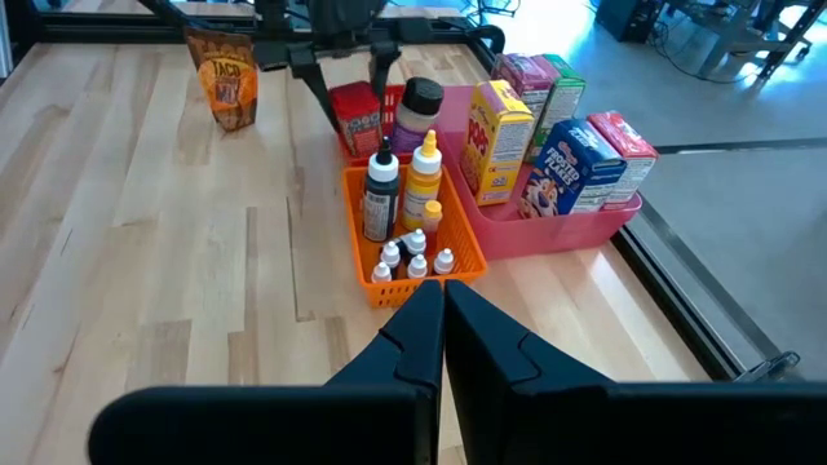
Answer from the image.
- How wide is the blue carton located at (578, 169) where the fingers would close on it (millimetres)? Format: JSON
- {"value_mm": 81}
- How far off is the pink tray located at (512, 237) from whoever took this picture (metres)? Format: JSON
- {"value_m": 0.422}
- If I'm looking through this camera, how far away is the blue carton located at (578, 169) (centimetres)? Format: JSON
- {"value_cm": 39.4}
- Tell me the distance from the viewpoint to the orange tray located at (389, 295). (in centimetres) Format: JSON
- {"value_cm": 37.2}
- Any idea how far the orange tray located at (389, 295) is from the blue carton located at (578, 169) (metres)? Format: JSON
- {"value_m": 0.212}
